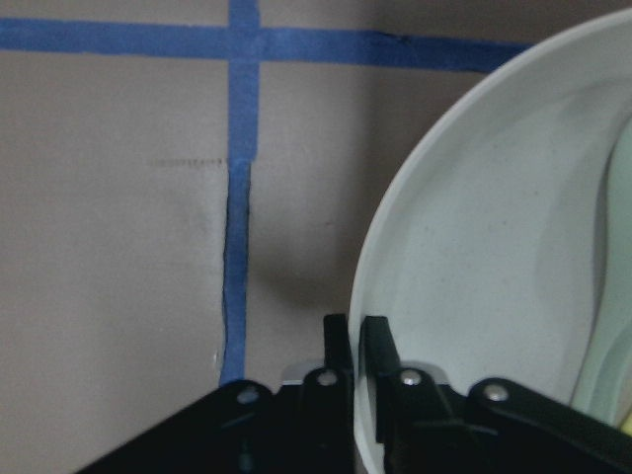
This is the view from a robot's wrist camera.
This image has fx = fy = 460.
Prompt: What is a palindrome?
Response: A palindrome is a word or phrase that reads the same forwards and backwards.

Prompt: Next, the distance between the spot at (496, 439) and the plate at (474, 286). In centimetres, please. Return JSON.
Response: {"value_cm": 7.8}

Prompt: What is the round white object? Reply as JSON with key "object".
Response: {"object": "plate"}

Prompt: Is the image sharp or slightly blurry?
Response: Slightly blurry

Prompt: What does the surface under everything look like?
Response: Greyish-beige, marked with blue tape

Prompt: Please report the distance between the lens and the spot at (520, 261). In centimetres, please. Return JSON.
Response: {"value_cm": 15.3}

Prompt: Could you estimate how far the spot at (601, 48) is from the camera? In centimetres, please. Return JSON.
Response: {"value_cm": 12.2}

